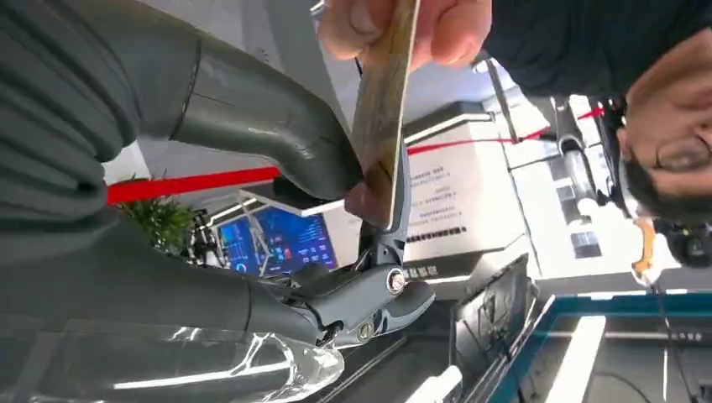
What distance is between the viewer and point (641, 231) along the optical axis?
1.51m

